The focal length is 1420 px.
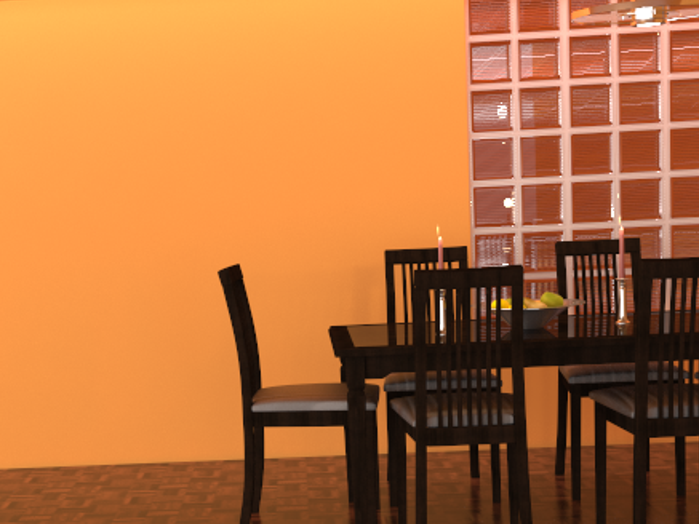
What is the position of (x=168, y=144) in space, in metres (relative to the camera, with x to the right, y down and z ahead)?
(-0.68, -0.44, 5.33)

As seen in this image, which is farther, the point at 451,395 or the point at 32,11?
the point at 32,11

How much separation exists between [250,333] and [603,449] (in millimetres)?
1123

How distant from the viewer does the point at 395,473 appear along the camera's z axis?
4.52m

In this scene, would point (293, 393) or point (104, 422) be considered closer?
point (293, 393)

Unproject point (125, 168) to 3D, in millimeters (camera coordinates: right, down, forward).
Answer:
(-842, -352, 5324)

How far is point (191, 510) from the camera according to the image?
4.55m

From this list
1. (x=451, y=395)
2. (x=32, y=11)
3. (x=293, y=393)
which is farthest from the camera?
(x=32, y=11)

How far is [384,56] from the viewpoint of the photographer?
17.5ft

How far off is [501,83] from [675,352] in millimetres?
1662

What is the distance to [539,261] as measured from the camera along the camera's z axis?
17.8ft

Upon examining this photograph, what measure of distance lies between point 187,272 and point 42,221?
23.0 inches

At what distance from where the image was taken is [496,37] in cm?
538

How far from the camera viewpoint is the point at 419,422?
3.79 metres

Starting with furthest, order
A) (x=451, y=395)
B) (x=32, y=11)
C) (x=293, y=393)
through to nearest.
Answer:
(x=32, y=11), (x=293, y=393), (x=451, y=395)

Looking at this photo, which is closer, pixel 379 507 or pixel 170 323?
pixel 379 507

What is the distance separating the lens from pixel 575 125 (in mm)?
5399

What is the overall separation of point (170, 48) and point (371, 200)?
0.94 meters

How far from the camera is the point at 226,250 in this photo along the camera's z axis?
5.35 metres

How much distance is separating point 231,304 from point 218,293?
1.20 meters

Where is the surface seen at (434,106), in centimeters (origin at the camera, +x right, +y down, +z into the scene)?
(31, -57, 536)

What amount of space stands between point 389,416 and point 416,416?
73 centimetres

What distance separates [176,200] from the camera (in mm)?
5339
